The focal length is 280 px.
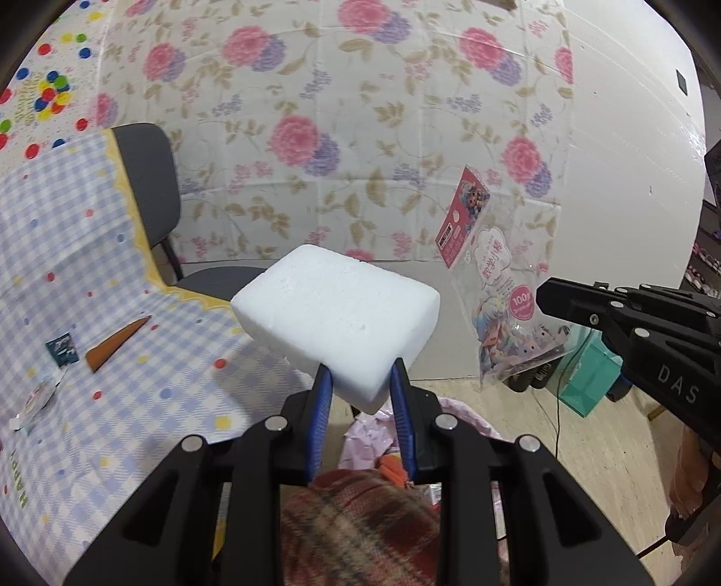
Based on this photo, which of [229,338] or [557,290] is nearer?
[557,290]

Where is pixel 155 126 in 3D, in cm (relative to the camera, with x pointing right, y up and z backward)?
(-42.5, 36.9, -36.6)

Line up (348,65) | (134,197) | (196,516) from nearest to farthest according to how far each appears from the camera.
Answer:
(196,516), (134,197), (348,65)

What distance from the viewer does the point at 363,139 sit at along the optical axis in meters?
0.491

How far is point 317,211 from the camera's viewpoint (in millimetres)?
576

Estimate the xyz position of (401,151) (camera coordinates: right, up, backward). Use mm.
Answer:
(84, 312, -502)

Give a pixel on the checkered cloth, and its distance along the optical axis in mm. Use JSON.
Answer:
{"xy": [149, 397], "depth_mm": 219}

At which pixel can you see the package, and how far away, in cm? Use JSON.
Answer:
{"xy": [500, 288], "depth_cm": 16.1}

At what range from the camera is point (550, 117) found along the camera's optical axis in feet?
1.370

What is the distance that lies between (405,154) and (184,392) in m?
0.553

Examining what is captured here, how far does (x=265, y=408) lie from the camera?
0.805 ft

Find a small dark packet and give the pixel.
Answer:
[62,348]

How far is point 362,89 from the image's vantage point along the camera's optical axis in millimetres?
431

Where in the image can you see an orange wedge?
[115, 345]

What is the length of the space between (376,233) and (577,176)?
0.553 meters

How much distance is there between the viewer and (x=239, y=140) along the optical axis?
0.484m

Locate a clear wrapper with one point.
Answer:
(38,397)

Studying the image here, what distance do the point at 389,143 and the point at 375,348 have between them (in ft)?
1.681

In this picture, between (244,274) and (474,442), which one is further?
(244,274)

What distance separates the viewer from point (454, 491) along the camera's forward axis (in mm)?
52

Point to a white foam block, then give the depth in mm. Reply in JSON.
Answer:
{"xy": [335, 318], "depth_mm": 133}

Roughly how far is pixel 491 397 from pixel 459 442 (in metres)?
0.860

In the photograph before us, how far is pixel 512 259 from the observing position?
0.153m
